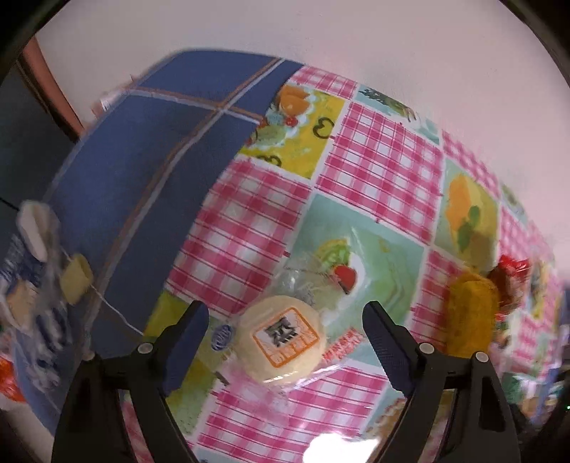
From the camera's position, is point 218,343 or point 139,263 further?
point 139,263

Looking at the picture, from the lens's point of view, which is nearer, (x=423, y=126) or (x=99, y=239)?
(x=99, y=239)

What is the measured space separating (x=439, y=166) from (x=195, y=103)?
287 millimetres

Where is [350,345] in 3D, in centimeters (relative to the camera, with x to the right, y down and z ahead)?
(3.6, 5.6, 10.8)

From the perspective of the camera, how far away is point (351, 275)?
16.3 cm

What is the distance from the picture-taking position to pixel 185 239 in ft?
0.53

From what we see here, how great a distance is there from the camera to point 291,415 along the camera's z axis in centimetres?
13.2

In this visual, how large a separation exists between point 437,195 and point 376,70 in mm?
173

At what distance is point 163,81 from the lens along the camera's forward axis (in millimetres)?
215

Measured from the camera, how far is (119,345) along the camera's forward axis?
133mm

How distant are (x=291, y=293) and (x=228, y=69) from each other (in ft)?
0.96

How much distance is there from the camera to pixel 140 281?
0.492 feet

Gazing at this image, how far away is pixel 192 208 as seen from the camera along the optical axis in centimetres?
16.8

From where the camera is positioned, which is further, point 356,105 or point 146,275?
point 356,105

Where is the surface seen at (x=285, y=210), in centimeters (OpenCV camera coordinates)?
(0.1, -2.7, 17.2)

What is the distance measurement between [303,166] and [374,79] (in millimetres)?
176

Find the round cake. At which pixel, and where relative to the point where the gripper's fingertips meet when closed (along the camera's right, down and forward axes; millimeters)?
(281, 344), offset (-1, 17, -25)

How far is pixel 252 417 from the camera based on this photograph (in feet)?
0.42
